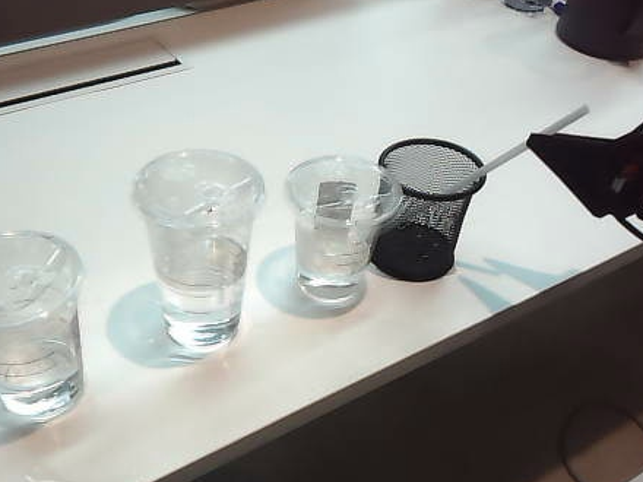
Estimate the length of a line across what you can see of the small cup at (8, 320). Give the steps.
True size ~ 13.4 cm
Edge pixels: (8, 232), (8, 409)
Apparent size = 409 - 232 = 177 px
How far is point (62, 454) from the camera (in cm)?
49.0
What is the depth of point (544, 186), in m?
0.73
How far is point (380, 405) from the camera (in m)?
1.41
